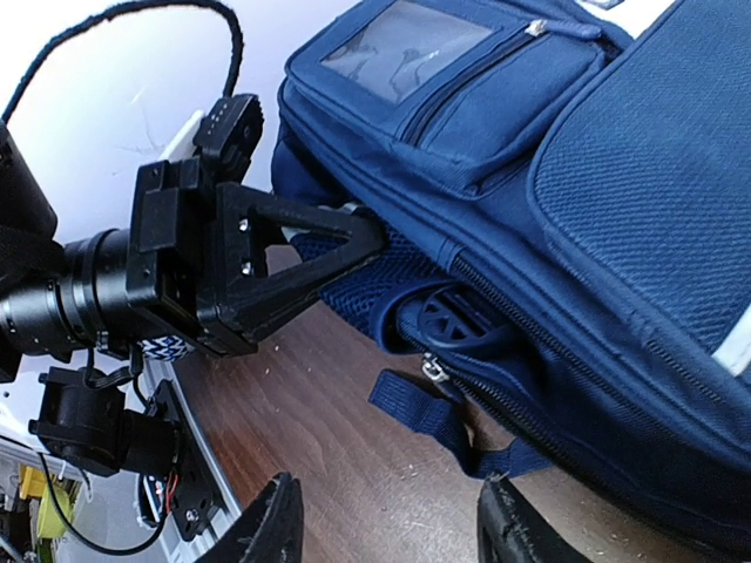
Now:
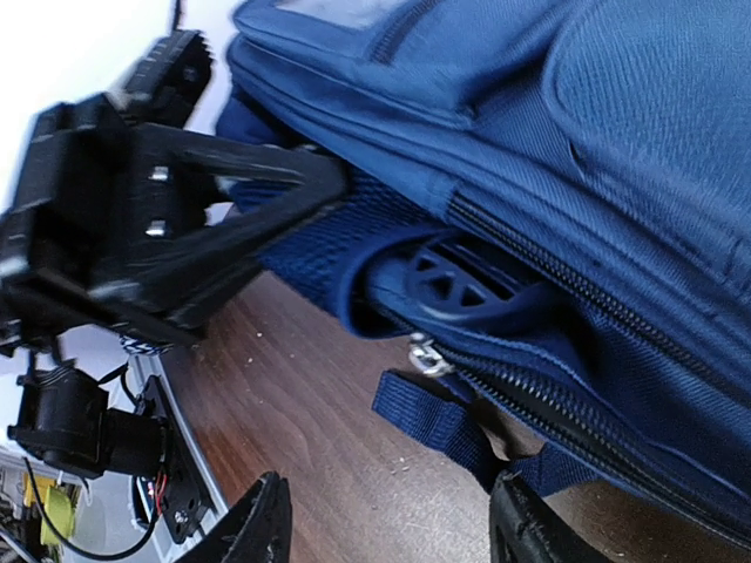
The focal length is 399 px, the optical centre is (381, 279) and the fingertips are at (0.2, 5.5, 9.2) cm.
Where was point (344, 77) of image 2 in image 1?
[382, 147]
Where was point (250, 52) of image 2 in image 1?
[302, 102]
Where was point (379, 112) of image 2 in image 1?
[408, 180]
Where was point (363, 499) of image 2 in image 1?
[373, 501]
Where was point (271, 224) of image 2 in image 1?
[331, 270]
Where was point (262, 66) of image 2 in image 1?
[313, 119]
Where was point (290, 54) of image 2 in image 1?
[338, 116]
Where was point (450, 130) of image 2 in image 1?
[459, 202]
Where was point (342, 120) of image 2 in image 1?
[380, 183]
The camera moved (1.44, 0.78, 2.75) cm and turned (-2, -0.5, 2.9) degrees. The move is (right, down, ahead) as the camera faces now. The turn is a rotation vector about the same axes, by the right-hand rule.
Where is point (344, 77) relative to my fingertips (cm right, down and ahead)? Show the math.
Match in image 1: (382, 147)
Lens distortion: too large to triangulate
Estimated depth ≈ 12.0 cm
Right of the camera ≈ -1.2 cm
Down from the camera ≈ -6.7 cm
Offset = (right, down, depth) − fingertips = (-1.2, -6.7, 12.0) − (0.2, 5.5, 9.2) = (-1.4, -12.2, 2.8) cm
Between the fingers? no
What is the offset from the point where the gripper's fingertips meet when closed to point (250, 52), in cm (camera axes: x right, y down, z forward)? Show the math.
Match in image 1: (302, 102)
Lens distortion: too large to triangulate
Estimated depth ≈ 15.1 cm
Right of the camera ≈ -5.8 cm
Down from the camera ≈ -10.1 cm
Offset = (right, down, depth) − fingertips = (-5.8, -10.1, 15.1) − (0.2, 5.5, 9.2) = (-6.0, -15.6, 5.9) cm
Between the fingers? no
